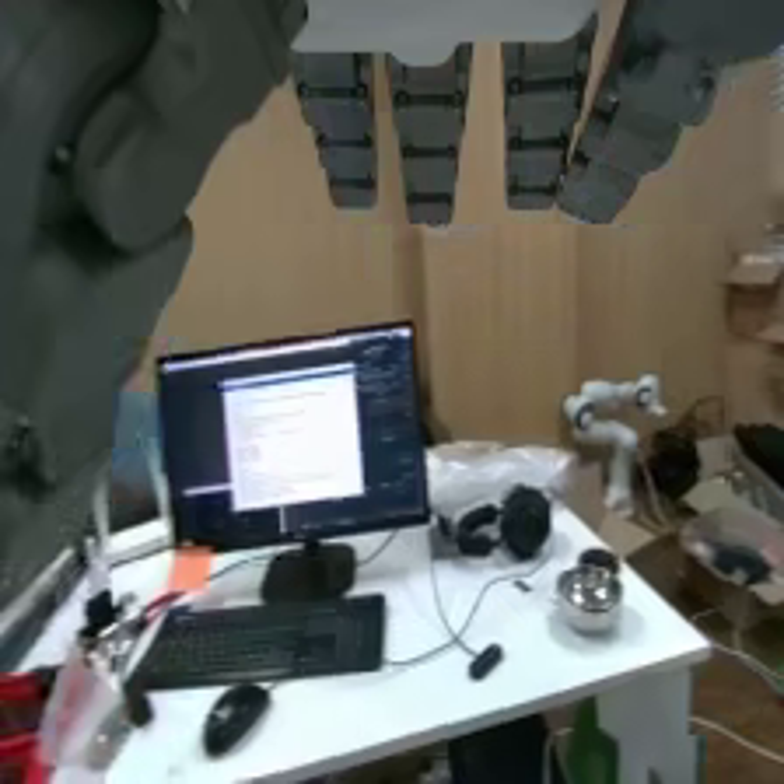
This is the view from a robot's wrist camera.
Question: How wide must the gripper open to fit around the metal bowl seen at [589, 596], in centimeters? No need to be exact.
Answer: 11 cm or so.

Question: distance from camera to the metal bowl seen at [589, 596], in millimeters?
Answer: 838 mm from the camera.

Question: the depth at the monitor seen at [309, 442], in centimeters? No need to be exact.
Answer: Maybe 102 cm.

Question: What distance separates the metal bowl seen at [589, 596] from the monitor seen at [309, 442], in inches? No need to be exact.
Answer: Around 23 in.

